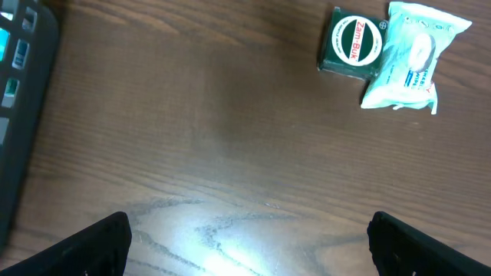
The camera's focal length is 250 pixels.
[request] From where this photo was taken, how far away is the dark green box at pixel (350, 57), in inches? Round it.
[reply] 10 in
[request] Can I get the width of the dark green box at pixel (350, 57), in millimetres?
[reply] 64 mm
